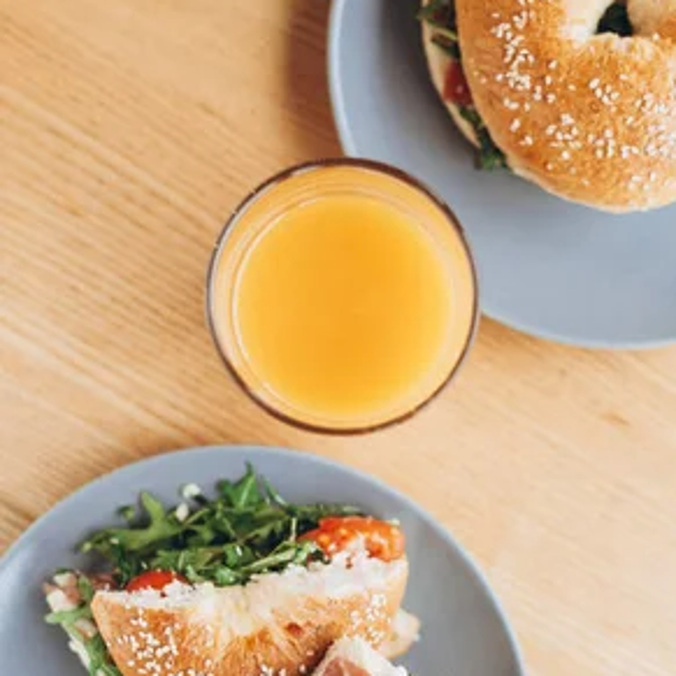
- Can the hand, opened 3.8 cm, get around the glass of orange juice located at (342, 296)?
A: Yes
B: No
- B
- Let me know the depth of the glass of orange juice located at (342, 296).
A: 40 cm
B: 72 cm
- B
